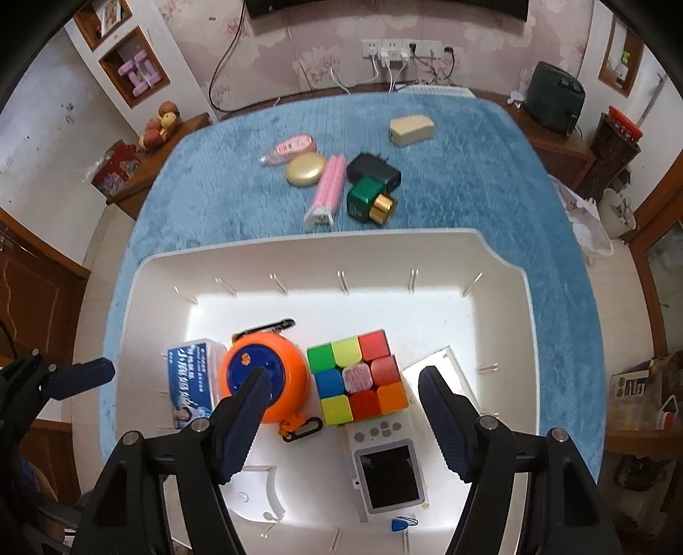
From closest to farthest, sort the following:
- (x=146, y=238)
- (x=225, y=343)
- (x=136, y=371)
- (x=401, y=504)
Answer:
(x=401, y=504), (x=136, y=371), (x=225, y=343), (x=146, y=238)

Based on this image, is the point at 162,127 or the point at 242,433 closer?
the point at 242,433

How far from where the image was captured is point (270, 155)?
307 millimetres

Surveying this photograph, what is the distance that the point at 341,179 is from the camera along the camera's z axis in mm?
269

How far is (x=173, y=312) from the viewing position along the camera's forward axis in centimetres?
23.2

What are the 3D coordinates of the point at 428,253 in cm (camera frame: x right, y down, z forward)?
(5.8, -3.3, 17.7)

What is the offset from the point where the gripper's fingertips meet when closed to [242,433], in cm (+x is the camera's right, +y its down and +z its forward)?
(-3.7, 0.9, -5.1)

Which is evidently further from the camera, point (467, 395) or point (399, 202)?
point (399, 202)

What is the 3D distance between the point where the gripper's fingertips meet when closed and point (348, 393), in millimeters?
38

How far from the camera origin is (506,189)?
0.255m

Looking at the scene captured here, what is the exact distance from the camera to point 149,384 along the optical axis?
0.190 metres

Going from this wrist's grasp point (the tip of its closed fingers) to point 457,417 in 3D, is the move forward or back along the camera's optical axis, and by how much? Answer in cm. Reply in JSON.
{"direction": "back", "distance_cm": 5.4}

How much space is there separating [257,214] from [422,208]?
19.0 centimetres

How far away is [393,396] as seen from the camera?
6.13 inches

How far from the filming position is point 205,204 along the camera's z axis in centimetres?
31.5

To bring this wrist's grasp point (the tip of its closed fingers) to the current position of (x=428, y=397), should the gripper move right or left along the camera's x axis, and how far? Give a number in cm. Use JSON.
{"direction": "right", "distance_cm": 3.3}

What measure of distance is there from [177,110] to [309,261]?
1231 millimetres

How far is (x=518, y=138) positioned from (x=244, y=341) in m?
0.455

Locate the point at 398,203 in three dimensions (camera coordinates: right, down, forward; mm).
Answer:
(57, -106, 266)

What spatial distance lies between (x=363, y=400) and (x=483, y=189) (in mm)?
265

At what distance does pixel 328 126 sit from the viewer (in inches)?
13.08

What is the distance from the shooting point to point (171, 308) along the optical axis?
0.230 metres

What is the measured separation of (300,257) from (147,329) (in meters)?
0.164

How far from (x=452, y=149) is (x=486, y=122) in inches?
4.50

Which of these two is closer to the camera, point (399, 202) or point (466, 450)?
point (466, 450)

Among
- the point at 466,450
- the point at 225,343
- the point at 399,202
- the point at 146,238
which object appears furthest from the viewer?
the point at 146,238

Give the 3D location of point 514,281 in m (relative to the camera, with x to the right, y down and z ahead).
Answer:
(0.109, -0.013, 0.145)
